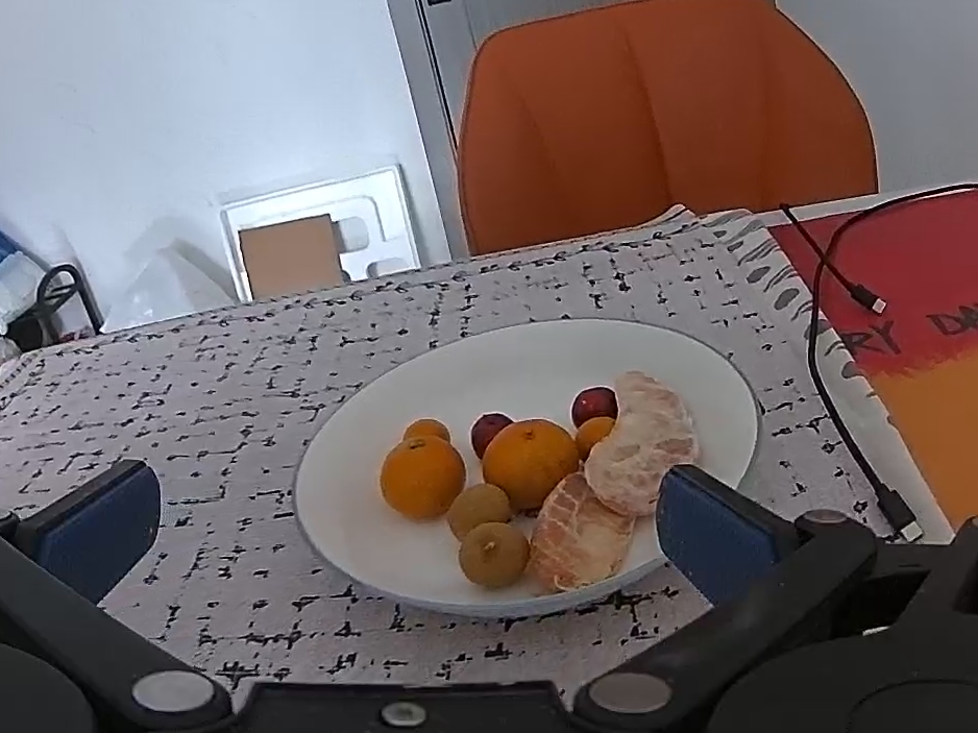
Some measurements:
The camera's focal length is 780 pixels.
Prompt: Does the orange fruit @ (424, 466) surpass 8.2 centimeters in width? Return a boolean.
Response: False

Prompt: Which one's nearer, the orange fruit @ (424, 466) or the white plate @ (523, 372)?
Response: The orange fruit

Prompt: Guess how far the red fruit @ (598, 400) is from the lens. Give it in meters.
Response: 0.353 meters

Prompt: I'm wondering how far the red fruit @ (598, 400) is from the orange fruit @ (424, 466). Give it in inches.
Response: 3.4 inches

